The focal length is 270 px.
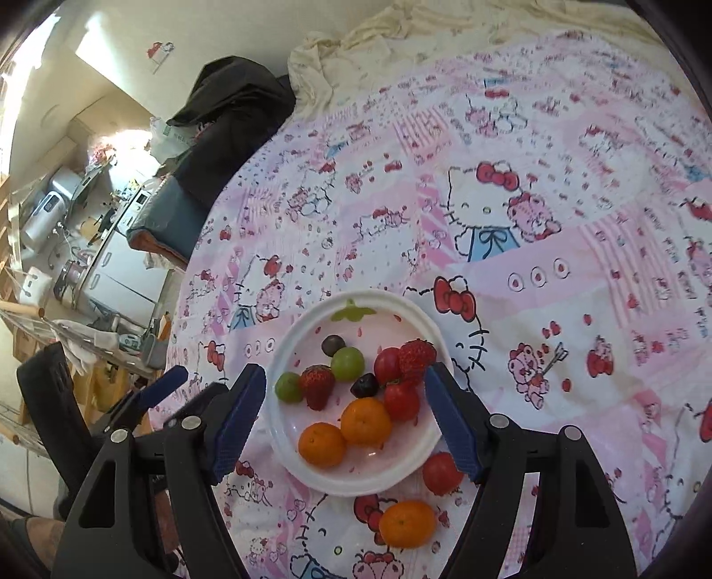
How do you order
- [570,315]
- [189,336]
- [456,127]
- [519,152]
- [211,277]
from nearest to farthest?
[570,315] → [519,152] → [456,127] → [189,336] → [211,277]

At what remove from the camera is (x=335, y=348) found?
277 mm

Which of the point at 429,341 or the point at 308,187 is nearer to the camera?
the point at 429,341

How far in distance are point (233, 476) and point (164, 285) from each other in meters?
2.645

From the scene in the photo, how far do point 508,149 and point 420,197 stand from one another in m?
0.132

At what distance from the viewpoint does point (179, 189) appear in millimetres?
533

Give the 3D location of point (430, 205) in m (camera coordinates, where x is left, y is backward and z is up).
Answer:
(-0.097, -0.288, 0.103)

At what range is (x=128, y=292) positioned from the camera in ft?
6.375

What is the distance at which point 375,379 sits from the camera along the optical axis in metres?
0.235

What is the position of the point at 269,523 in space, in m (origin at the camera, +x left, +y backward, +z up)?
(0.082, -0.212, -0.246)

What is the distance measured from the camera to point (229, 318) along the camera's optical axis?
38.0 cm

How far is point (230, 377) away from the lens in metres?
0.340

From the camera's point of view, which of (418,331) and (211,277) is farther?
(211,277)

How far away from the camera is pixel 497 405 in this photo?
0.176 m

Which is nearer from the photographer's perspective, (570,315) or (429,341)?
(570,315)

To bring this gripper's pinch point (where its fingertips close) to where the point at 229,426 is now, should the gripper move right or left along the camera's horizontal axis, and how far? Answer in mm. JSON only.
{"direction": "left", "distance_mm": 37}

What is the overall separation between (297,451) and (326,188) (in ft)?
1.251

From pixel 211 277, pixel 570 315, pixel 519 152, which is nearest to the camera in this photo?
pixel 570 315

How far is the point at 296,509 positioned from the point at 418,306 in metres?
0.243

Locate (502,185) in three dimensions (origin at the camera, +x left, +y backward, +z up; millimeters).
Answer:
(-168, -241, 118)

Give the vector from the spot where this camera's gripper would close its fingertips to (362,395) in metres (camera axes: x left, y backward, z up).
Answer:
(-0.015, -0.103, -0.051)

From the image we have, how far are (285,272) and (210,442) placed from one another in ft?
1.046

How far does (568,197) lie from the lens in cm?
18.8

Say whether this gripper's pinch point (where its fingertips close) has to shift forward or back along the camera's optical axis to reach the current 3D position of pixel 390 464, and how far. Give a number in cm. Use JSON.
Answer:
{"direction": "forward", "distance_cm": 6.6}

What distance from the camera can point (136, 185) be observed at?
7.172 ft

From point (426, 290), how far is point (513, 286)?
0.081 metres

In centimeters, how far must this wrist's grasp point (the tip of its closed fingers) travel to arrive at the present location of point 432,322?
11.9
